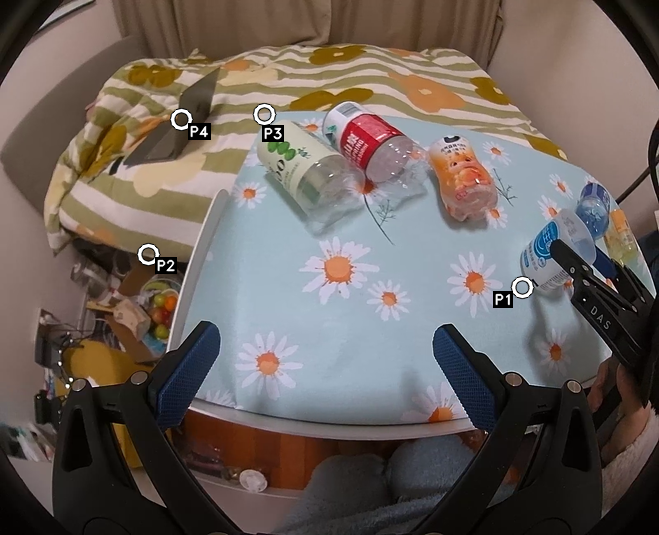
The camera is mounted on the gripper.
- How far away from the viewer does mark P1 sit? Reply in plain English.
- About 20.6 cm.
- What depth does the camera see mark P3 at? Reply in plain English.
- It's 66.9 cm away.
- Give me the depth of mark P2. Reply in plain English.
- Somewhere near 62.2 cm.
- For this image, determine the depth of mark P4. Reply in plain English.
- Somewhere near 52.2 cm.
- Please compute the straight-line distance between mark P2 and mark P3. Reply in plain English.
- Around 54.8 cm, point to point.
